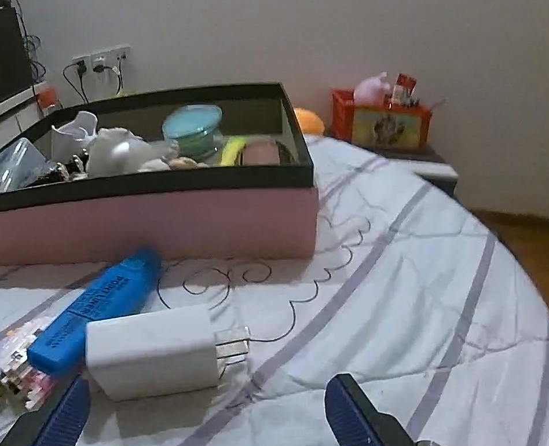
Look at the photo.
The distance of the white rectangular plug-in charger @ <155, 361> from the blue plastic highlighter marker @ <89, 308> is about 0.048 m.
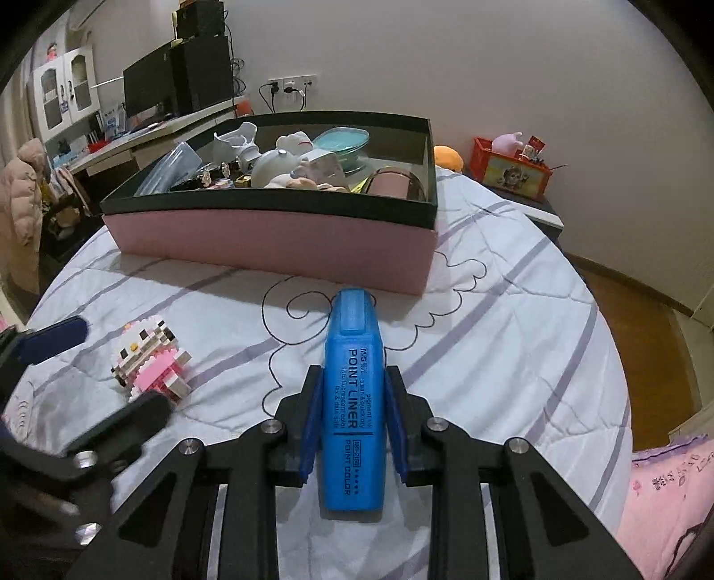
The distance of the striped bedspread @ <513, 357> from the red toy crate @ <513, 167> is about 1.062 m.
